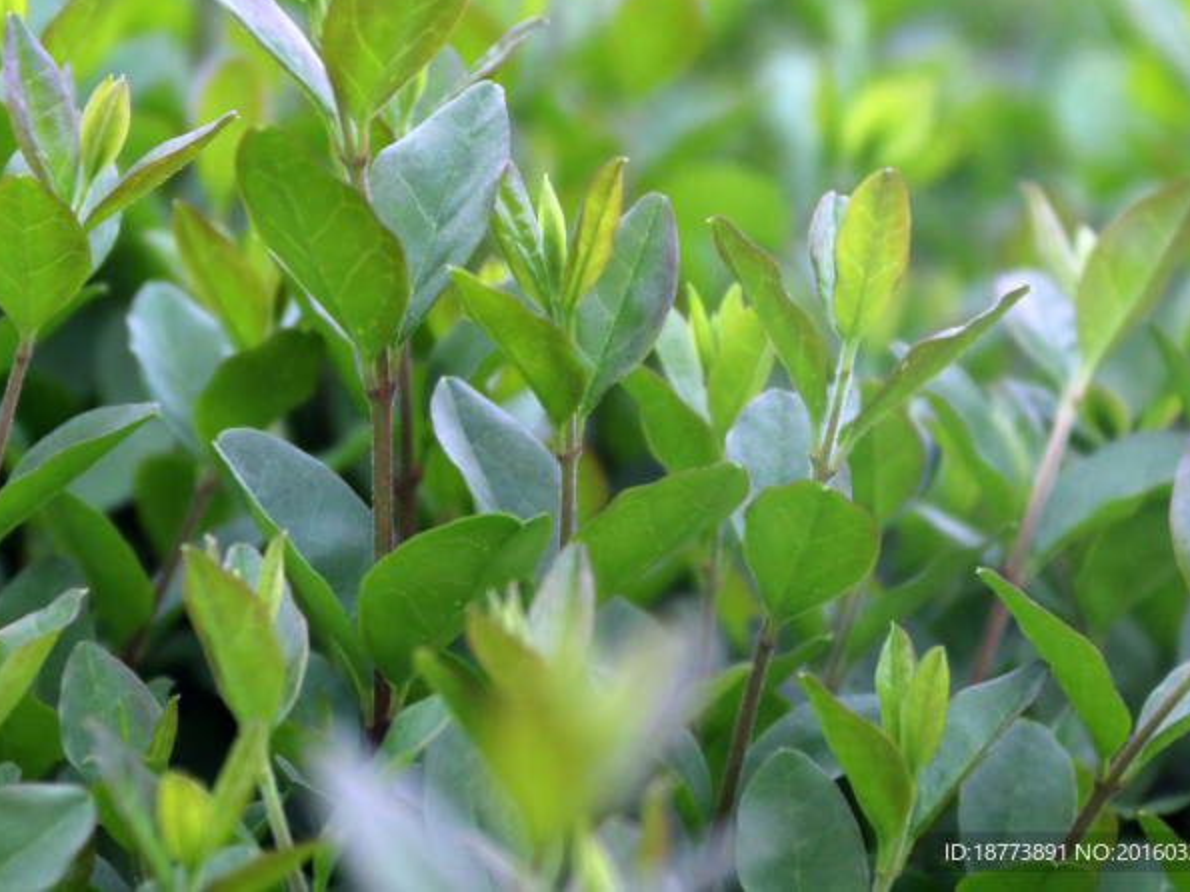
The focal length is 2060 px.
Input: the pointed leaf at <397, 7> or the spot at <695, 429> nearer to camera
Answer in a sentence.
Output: It looks like the pointed leaf at <397, 7> is nearer.
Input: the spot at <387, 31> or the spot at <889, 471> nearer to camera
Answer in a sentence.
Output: It looks like the spot at <387, 31> is nearer.
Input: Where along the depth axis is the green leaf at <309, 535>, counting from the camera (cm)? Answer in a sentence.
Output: It's about 29.5cm away.
